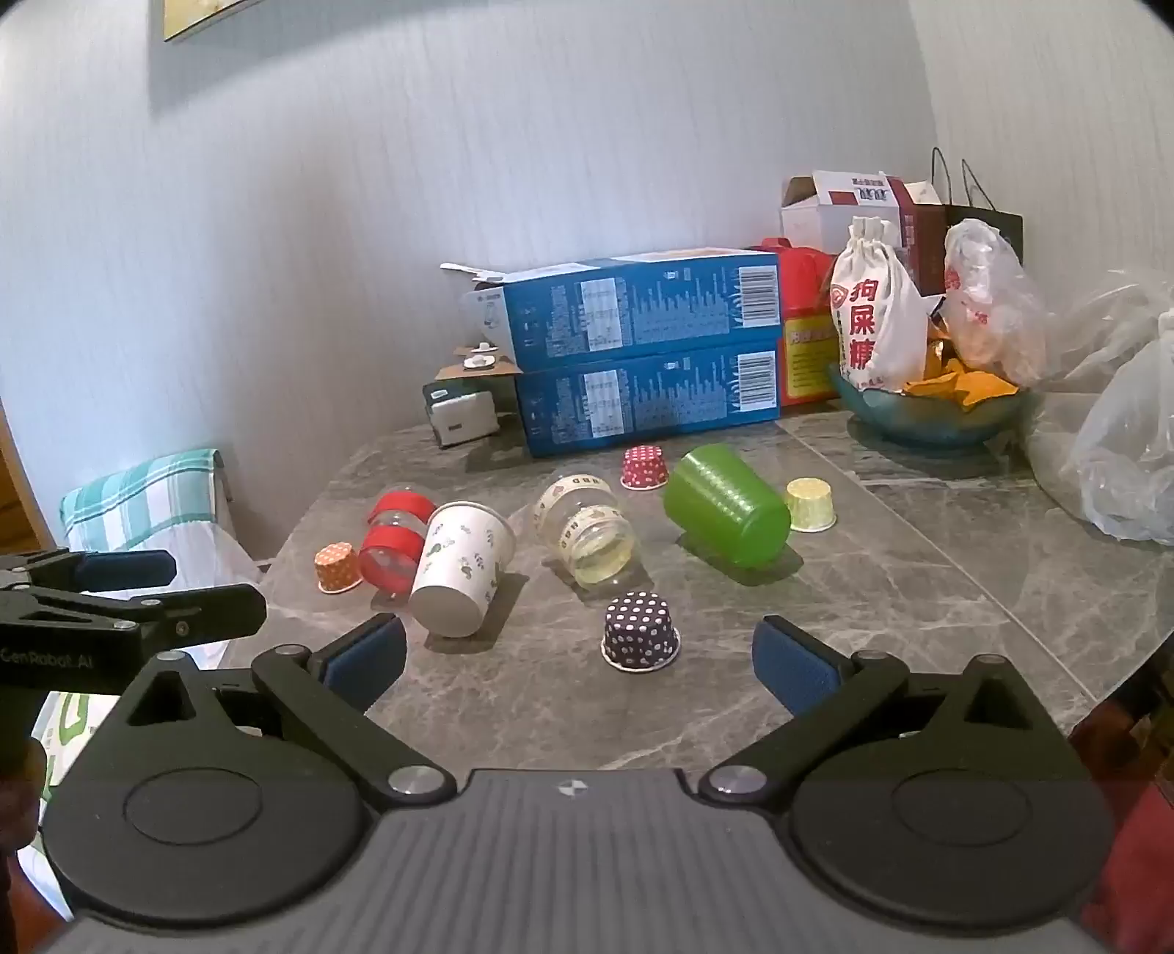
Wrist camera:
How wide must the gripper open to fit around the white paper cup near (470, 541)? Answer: 0.056 metres
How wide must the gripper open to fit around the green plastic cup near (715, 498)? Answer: 0.063 metres
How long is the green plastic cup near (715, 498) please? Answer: 0.098 metres
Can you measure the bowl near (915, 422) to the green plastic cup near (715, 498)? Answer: 0.261 metres
